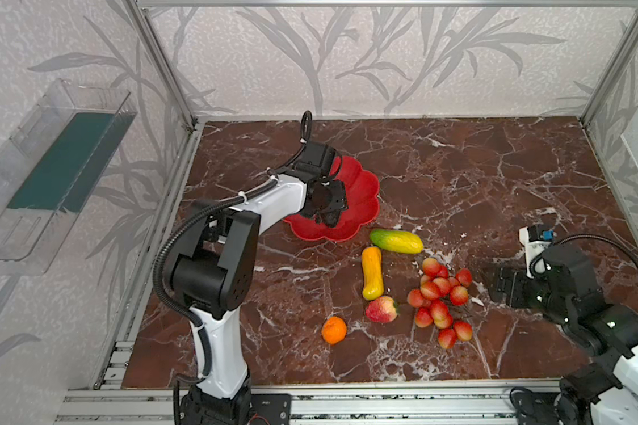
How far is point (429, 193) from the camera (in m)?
1.08
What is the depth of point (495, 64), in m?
1.15
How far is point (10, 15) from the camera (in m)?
0.66
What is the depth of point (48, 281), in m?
0.75
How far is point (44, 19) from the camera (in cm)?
73.1
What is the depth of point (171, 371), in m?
0.81
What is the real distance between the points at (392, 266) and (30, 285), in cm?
66.9
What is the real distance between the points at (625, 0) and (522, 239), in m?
0.64
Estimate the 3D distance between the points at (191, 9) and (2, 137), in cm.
49.9
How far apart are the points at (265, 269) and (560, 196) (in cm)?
75.3
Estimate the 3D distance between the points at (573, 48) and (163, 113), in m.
1.12
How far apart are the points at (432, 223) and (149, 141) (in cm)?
75.2
